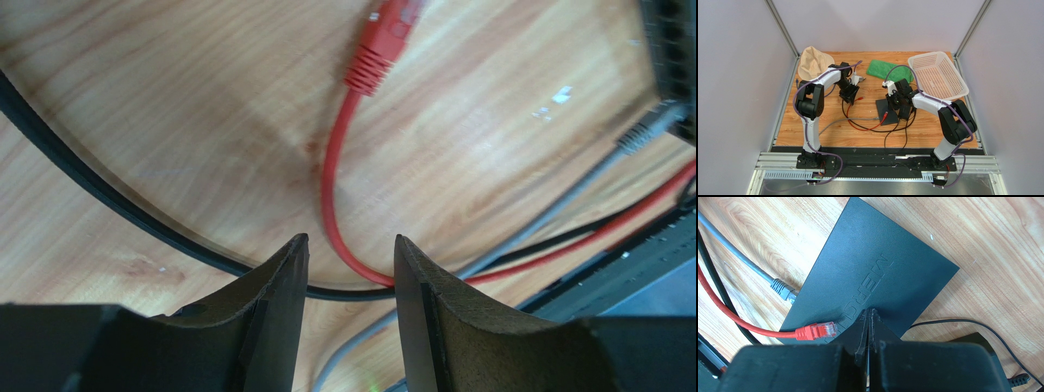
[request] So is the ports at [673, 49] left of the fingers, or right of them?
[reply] The answer is right.
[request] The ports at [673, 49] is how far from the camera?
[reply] Somewhere near 16.2 cm.
